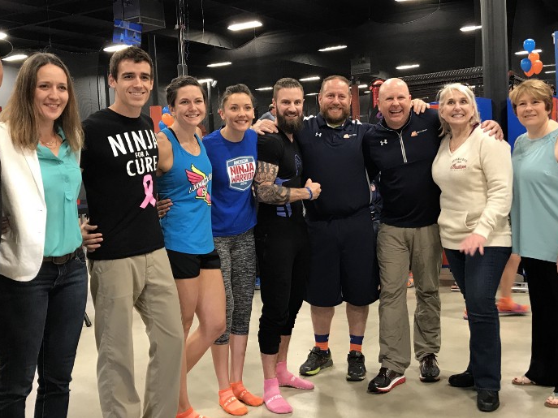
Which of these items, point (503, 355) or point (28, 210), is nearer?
point (28, 210)

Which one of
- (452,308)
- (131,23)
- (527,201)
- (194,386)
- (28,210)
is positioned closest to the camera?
(28,210)

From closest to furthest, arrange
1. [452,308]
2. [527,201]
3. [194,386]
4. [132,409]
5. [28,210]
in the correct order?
[28,210], [132,409], [527,201], [194,386], [452,308]

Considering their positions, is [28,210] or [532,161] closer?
[28,210]

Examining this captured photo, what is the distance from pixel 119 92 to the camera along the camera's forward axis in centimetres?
264

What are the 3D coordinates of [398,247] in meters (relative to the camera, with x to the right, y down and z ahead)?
(0.67, 0.22, 3.42)

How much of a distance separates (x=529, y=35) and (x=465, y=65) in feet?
5.60

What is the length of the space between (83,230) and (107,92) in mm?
16285

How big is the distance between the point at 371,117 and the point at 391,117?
2431 mm

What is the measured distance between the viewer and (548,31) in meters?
14.8

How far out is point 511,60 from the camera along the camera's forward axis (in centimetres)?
1399

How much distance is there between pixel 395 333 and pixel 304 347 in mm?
1071

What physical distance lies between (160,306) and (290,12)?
14.5m

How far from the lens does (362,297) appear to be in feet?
11.5

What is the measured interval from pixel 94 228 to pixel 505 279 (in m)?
3.62

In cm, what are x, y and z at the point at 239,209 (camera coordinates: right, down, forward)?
(-20, 0, 314)

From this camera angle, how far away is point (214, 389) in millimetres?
3664

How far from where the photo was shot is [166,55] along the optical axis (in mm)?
19623

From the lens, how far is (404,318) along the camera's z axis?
348cm

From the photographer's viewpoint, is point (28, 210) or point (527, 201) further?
point (527, 201)

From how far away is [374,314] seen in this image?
16.9ft

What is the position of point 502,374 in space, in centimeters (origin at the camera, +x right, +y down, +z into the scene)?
(133, 99, 365)

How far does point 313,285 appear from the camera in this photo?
11.5 ft
